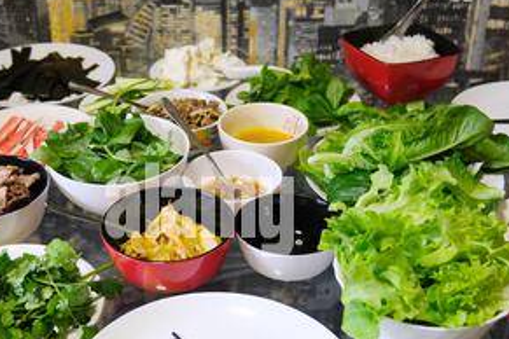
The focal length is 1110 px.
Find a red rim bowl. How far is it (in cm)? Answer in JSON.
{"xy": [168, 271], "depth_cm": 104.9}
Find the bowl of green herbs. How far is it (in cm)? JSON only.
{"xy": [2, 306], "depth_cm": 99.4}
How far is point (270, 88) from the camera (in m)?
1.36
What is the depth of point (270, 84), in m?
1.36
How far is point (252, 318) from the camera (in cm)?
104.1
